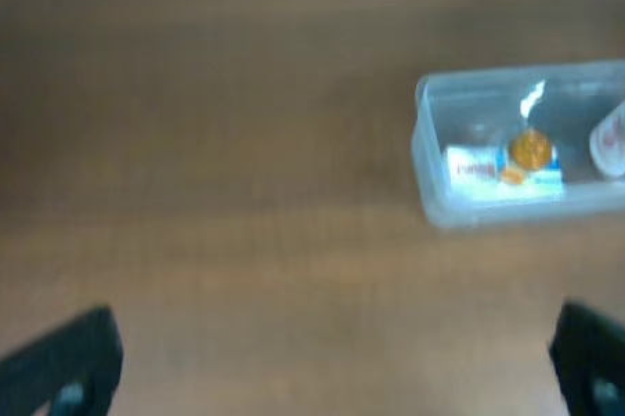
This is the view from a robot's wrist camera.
Distance from the end of the fingers to the container near [480, 105], please. -> 420 mm away.
